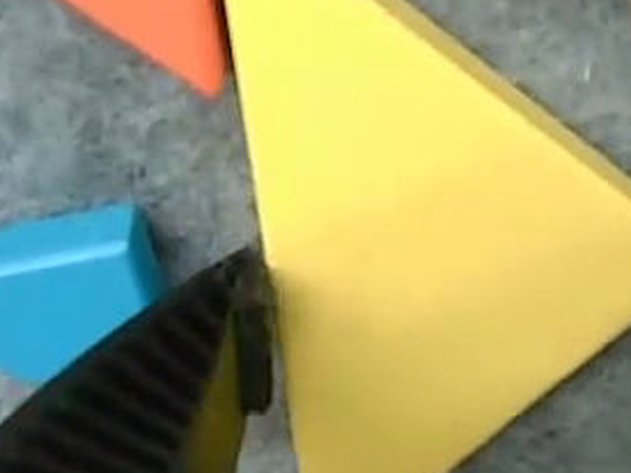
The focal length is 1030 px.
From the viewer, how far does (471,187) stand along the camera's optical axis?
11.0 centimetres

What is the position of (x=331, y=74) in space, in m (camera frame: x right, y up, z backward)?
(0.002, 0.016, -0.101)

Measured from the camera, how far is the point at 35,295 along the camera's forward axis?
0.115 metres

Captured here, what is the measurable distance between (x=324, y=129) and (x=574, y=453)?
2.59 inches

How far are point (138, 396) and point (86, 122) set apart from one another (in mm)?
31

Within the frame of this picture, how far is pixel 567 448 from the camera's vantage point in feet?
0.473

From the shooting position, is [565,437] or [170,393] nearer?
[170,393]

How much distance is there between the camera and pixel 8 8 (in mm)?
105

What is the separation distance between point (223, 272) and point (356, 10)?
35 mm

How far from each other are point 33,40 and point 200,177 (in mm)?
24

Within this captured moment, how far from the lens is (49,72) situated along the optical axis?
109 millimetres

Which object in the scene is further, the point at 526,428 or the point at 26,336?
the point at 526,428

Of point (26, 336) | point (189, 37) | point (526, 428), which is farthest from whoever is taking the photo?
point (526, 428)

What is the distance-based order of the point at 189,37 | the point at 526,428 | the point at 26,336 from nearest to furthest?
the point at 189,37 → the point at 26,336 → the point at 526,428

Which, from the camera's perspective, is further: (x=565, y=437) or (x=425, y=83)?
(x=565, y=437)

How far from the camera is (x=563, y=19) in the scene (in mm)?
107

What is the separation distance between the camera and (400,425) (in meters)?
0.131

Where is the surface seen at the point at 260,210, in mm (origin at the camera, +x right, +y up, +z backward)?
(-6, 3, -112)

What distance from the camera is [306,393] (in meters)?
0.128

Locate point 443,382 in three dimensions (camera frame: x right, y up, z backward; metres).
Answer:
(0.015, -0.017, -0.126)

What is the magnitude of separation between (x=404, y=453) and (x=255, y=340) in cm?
3.0

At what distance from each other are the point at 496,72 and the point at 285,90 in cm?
2.4

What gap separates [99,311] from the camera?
0.384 feet
